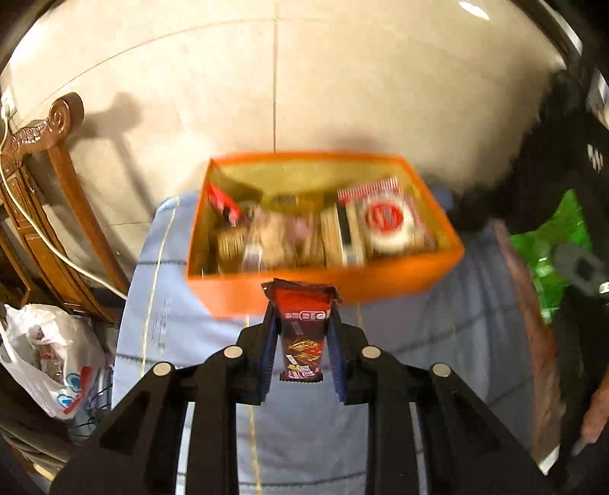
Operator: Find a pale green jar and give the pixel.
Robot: No pale green jar visible
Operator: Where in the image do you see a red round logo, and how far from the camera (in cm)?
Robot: (385, 220), 28 cm
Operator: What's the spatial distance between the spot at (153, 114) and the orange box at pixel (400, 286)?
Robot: 48 cm
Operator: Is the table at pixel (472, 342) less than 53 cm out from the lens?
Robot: Yes
